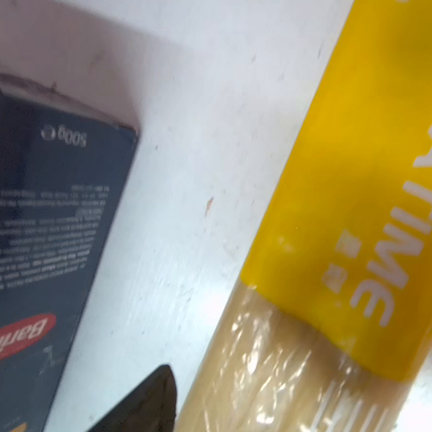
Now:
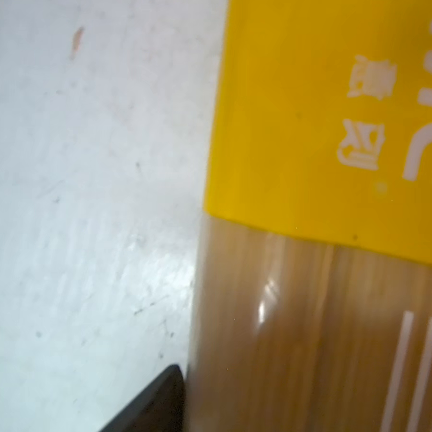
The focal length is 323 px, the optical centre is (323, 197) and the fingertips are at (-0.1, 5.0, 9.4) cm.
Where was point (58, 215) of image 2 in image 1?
[185, 305]
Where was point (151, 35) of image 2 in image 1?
[252, 206]
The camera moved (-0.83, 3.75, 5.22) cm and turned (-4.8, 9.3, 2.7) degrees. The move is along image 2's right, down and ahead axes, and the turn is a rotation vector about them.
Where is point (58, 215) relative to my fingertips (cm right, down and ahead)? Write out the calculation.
In image 1: (185, 305)
Lens distortion: small, but non-square pixels can throw off triangulation
Depth ≈ 10.0 cm
Right of the camera = (x − centre x) × depth / focal length = (58 − 323) × 10.0 / 323 = -8.2 cm
Down from the camera = (y − centre y) × depth / focal length = (215 − 197) × 10.0 / 323 = 0.6 cm
From the fingertips = (right, down, depth) − fingertips = (-8.2, 0.6, 10.0) − (-0.1, 5.0, 9.4) = (-8.1, -4.4, 0.6) cm
If I closed now, would that point be between the fingertips? no
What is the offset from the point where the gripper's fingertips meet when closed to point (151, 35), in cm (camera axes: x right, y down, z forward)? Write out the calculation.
In image 1: (252, 206)
Lens distortion: small
Corrected for the turn = (252, 206) rotated by (4.8, -9.3, -2.7) degrees = (194, 183)
Parallax in y = 183 − 35 = 148 px
Pixels from centre = 183 − 197 = -14 px
Depth = (focal length × move down − pixels from centre × move ahead) / parallax = (323 × 3.75 − (-14) × 5.22) / 148 = (1211.25 − (-73.08)) / 148 = 1284.33 / 148 = 8.7 cm
Right of the camera ≈ -4.6 cm
Down from the camera ≈ -4.1 cm
From the fingertips = (right, down, depth) − fingertips = (-4.6, -4.1, 8.7) − (-0.1, 5.0, 9.4) = (-4.5, -9.1, -0.7) cm
If I closed now, would that point be between the fingertips? no
